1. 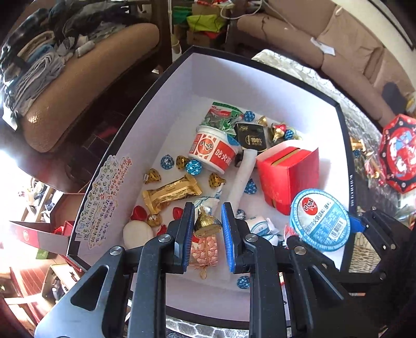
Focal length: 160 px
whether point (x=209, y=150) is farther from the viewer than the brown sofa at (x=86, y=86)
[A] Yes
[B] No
B
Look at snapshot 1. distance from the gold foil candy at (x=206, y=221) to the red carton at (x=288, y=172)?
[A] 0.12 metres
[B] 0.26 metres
A
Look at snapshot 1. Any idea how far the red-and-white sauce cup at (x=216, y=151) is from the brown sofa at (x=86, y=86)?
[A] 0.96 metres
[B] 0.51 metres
B
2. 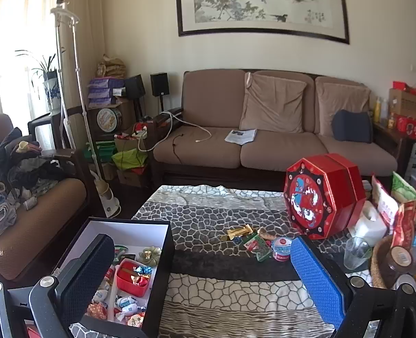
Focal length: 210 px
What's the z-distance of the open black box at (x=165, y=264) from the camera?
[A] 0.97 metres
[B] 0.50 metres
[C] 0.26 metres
B
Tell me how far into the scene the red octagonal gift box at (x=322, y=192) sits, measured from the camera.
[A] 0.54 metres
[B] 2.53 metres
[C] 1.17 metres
A
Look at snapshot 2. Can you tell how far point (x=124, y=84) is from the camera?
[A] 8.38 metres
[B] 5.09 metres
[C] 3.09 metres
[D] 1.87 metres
D
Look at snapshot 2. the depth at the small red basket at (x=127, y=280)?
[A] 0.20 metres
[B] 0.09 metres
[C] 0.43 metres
C
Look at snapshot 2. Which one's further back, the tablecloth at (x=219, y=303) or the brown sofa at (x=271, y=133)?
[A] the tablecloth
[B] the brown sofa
B
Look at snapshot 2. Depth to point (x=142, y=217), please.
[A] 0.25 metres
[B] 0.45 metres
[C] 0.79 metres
C
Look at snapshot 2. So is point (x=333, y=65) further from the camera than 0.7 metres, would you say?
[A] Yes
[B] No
A
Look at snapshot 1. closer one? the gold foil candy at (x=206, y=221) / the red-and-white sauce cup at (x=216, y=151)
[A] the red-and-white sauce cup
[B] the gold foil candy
B
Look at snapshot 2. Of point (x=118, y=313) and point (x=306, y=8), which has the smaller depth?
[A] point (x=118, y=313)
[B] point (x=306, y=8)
A
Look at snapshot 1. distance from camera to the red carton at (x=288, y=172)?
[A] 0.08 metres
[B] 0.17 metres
B
